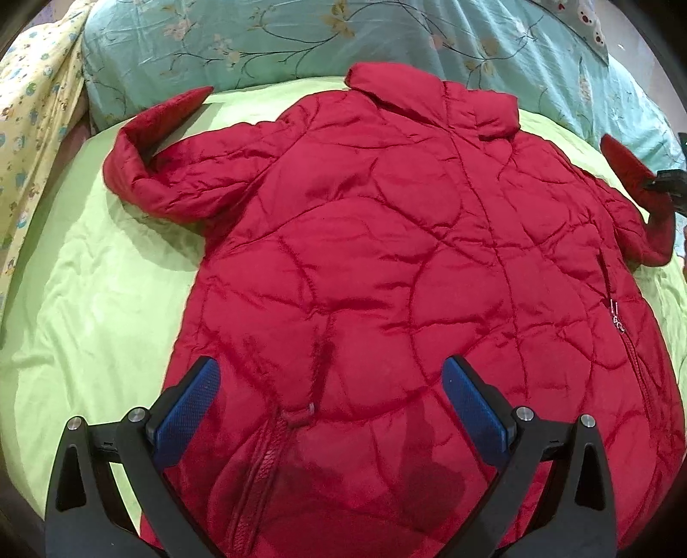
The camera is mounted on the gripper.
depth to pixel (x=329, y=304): 16.5 cm
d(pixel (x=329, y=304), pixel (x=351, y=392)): 5.6 cm
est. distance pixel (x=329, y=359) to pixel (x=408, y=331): 5.0 cm
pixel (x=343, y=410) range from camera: 13.2 cm
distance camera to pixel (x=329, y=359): 14.7 cm
